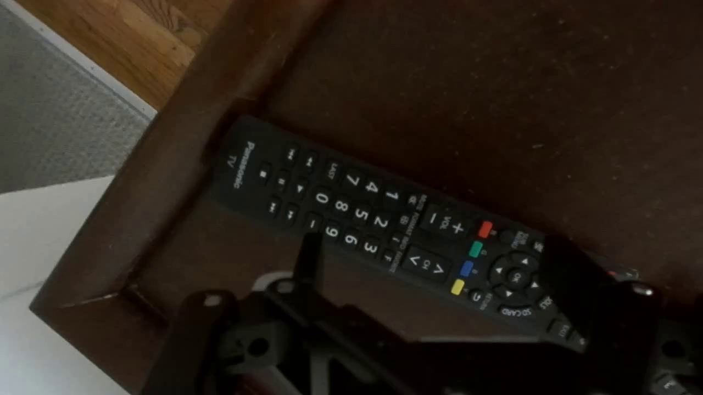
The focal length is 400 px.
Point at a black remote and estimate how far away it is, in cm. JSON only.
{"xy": [440, 243], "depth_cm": 19.8}
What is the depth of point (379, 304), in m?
0.236
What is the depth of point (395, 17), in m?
0.206
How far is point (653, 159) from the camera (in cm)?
20.1
